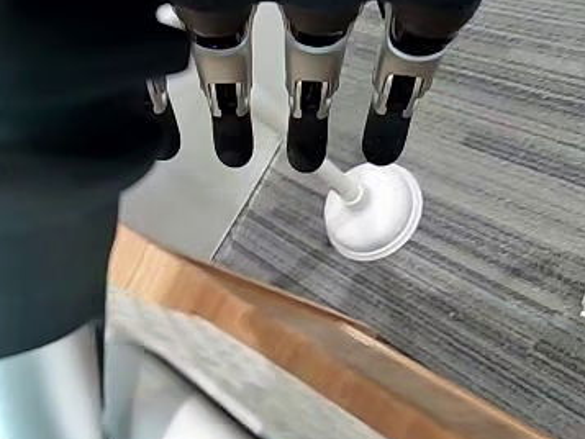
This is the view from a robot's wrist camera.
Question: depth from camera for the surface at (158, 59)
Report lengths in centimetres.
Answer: 6.5 centimetres

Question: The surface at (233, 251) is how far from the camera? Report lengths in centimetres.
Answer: 83.0 centimetres

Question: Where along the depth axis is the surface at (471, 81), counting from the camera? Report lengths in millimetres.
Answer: 714 millimetres

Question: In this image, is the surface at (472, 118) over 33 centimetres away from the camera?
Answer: yes

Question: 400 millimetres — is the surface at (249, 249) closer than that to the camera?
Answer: no

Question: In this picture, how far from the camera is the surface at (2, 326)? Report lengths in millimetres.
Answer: 64 millimetres

